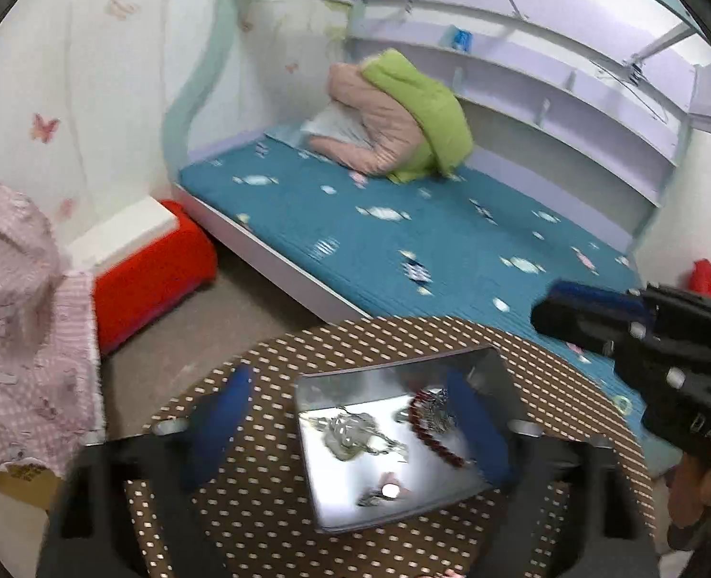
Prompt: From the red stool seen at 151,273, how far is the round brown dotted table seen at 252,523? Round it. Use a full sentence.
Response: Taking depth into account, the red stool seen at 151,273 and the round brown dotted table seen at 252,523 are 39 in apart.

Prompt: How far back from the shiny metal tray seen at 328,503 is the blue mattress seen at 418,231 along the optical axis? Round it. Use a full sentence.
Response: Along the viewing axis, the blue mattress seen at 418,231 lies beyond the shiny metal tray seen at 328,503 by 29 in.

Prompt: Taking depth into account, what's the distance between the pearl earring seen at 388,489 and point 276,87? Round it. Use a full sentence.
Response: Between the pearl earring seen at 388,489 and point 276,87, the distance is 64 in.

